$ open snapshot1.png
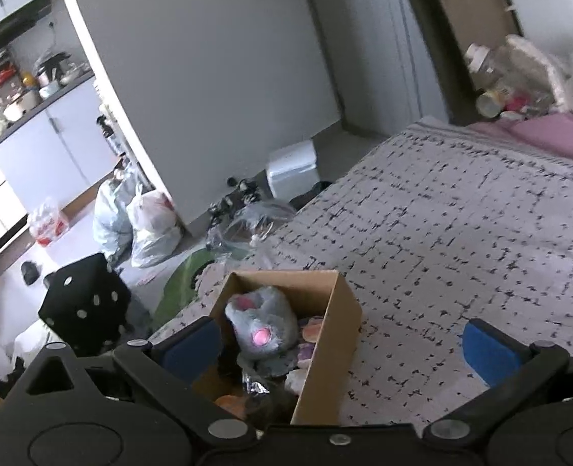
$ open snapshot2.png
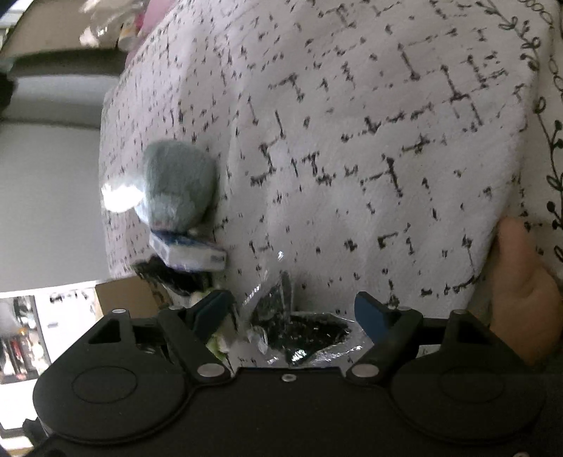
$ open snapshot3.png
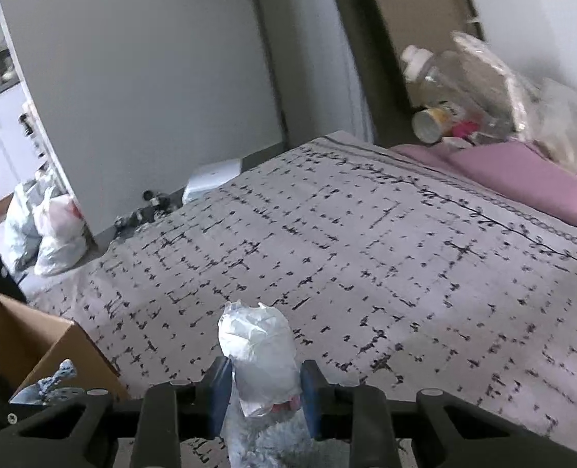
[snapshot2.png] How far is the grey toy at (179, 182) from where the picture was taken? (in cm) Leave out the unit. 19.1
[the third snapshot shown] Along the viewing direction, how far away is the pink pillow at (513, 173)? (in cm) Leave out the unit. 42.8
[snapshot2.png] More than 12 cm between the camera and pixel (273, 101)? Yes.
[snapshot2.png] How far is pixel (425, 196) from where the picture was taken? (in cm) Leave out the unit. 12.7
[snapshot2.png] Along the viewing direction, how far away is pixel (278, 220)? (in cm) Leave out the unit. 18.1
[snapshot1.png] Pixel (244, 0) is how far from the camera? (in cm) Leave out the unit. 123.6
